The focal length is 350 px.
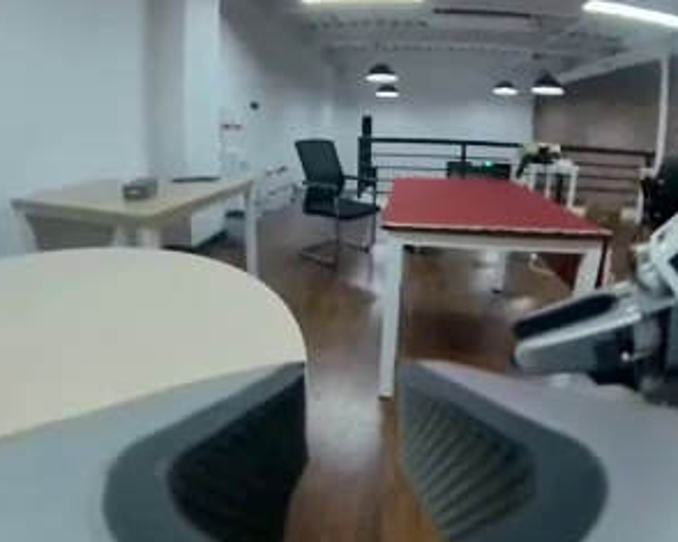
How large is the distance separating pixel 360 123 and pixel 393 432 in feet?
13.625

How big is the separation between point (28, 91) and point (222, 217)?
1.815 metres

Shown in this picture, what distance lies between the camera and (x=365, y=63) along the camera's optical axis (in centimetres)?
409.7

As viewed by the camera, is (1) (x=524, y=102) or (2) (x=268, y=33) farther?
(1) (x=524, y=102)

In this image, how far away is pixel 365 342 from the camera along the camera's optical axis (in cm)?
164.7

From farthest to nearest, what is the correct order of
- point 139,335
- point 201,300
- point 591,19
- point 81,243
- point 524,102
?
point 524,102 > point 591,19 > point 81,243 > point 201,300 > point 139,335

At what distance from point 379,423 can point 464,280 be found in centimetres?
134.5

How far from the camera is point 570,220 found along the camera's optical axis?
3.388 ft

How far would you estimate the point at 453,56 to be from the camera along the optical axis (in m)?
3.955

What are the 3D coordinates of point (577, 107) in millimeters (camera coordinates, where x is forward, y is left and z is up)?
(4353, -3742, 2360)

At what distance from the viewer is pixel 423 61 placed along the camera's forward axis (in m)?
4.024

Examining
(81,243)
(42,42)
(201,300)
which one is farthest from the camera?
(81,243)

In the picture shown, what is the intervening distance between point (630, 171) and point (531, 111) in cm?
156.5

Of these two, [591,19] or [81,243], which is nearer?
[81,243]

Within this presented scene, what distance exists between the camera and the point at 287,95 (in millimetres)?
4315

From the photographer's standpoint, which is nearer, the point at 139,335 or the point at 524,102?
the point at 139,335

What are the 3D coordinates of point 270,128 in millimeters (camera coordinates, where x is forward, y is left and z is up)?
(3969, 847, 1746)

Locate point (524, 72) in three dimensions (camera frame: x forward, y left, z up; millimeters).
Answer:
(3904, -2591, 2602)

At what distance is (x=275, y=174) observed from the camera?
4051 millimetres

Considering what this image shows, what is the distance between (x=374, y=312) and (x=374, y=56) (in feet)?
12.345

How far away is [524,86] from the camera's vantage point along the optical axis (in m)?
3.980

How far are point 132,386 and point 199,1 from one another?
2663 millimetres

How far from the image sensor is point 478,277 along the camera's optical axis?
228.7 cm
